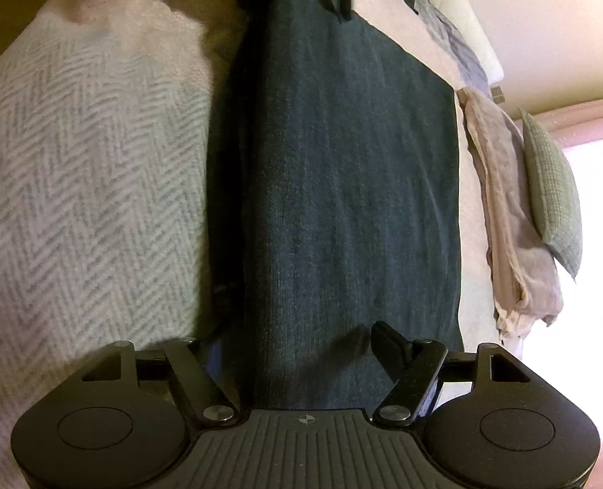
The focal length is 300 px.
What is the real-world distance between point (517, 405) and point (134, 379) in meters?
0.092

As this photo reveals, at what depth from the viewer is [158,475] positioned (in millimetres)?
34

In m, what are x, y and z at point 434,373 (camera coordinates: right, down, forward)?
(0.036, 0.034, 0.069)

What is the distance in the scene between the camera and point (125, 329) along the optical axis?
95 millimetres

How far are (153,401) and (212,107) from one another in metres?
0.116

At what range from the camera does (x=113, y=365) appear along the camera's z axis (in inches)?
2.67

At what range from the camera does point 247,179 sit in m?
0.109

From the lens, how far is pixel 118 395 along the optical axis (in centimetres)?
5.2

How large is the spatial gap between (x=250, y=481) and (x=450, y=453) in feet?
0.116

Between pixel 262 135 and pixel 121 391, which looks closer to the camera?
pixel 121 391

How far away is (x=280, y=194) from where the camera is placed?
0.109 m

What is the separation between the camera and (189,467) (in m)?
0.037

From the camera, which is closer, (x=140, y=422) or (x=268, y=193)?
(x=140, y=422)

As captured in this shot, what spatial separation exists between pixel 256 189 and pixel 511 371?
0.105m

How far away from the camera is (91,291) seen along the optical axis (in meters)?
0.087

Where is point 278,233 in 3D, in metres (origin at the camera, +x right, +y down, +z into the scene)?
(-0.008, -0.004, 0.106)

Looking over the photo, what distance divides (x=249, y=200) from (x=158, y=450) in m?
0.087

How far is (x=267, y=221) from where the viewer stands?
105 millimetres

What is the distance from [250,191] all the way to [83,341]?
0.276 ft

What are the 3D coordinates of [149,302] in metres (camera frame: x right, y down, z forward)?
(-0.058, 0.022, 0.103)

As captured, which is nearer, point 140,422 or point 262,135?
point 140,422
